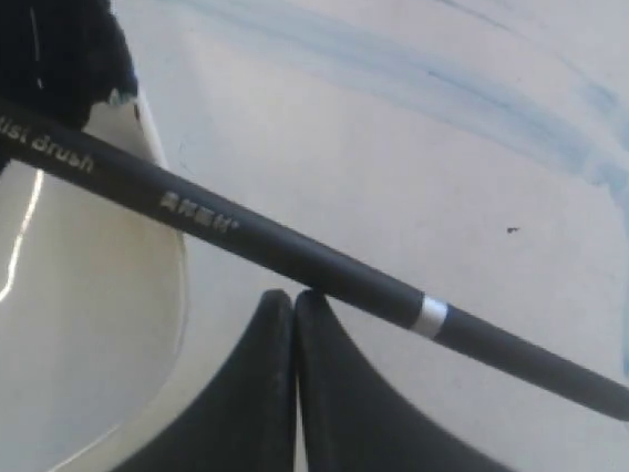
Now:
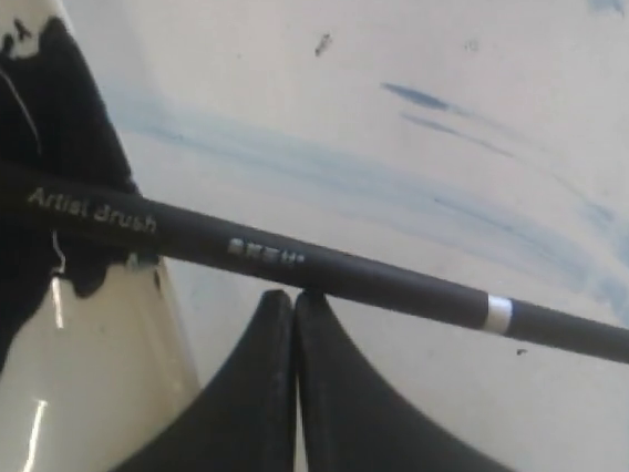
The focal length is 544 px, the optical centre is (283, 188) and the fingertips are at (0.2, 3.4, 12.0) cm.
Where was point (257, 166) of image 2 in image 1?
[247, 27]
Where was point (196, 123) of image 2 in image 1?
out of view
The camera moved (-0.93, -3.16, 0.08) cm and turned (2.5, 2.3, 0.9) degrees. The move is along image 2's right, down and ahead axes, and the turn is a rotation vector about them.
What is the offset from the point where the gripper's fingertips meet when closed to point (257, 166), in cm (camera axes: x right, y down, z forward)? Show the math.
In image 1: (247, 27)
Lens distortion: small
Without the rotation = (247, 27) rotated by (-2.5, -2.3, -0.9) degrees = (223, 53)
Shift in y = 53 - 166 = -113 px
Pixels from centre = 53 - 188 = -135 px
Depth = (focal length × move down - pixels from centre × move ahead) / shift = (544 × (-3.16) - (-135) × 0.08) / (-113) = (-1719.04 - (-10.8)) / (-113) = -1708.24 / (-113) = 15.1 cm
Right of the camera = (x - centre x) × depth / focal length = (257 - 283) × 15.1 / 544 = -0.7 cm
Down from the camera = (y - centre y) × depth / focal length = (166 - 188) × 15.1 / 544 = -0.6 cm
From the fingertips = (right, down, depth) - fingertips = (-0.7, -0.6, 15.1) - (0.2, 3.4, 12.0) = (-0.9, -4.0, 3.1) cm
Is that point where the fingertips would close? no
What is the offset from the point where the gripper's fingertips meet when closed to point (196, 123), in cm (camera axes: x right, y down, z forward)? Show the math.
In image 1: out of view, so can't triangulate
Estimated depth ≈ 14.6 cm
Right of the camera = (x - centre x) × depth / focal length = (196 - 283) × 14.6 / 544 = -2.3 cm
Down from the camera = (y - centre y) × depth / focal length = (123 - 188) × 14.6 / 544 = -1.7 cm
From the fingertips = (right, down, depth) - fingertips = (-2.3, -1.7, 14.6) - (0.2, 3.4, 12.0) = (-2.5, -5.1, 2.6) cm
Is that point where the fingertips would close? no
